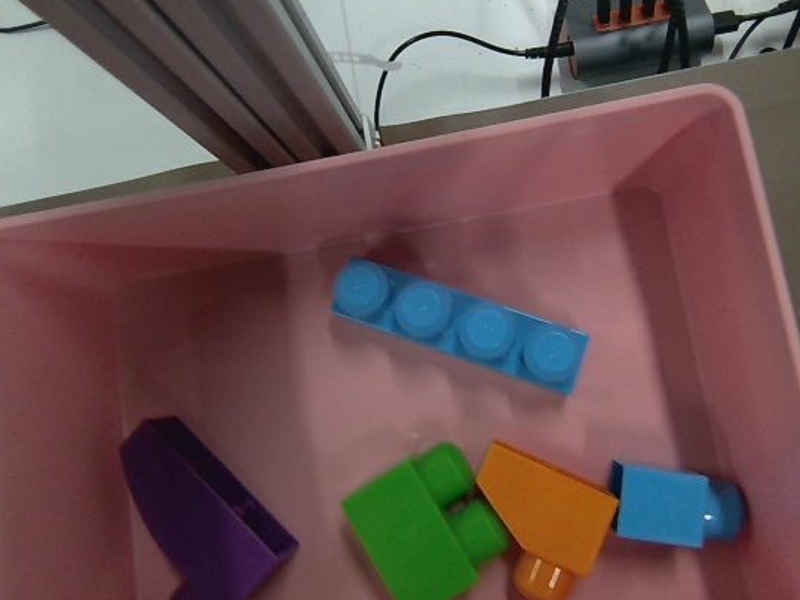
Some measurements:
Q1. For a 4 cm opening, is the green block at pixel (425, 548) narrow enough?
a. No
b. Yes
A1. a.

